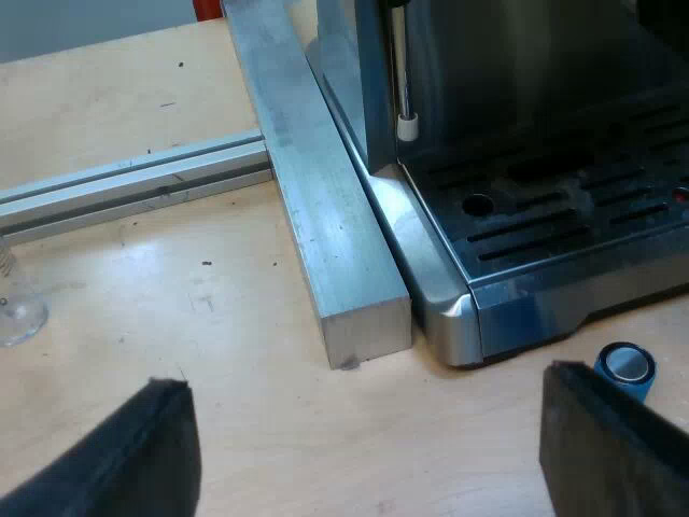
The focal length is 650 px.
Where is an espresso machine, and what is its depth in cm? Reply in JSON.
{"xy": [517, 215], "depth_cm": 37.7}
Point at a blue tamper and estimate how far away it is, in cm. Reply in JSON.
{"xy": [626, 368], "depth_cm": 29.1}
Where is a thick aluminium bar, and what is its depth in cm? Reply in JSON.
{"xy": [312, 205], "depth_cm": 40.7}
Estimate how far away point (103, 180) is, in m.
0.482
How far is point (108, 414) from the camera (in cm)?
37.9
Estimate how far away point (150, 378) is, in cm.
39.3
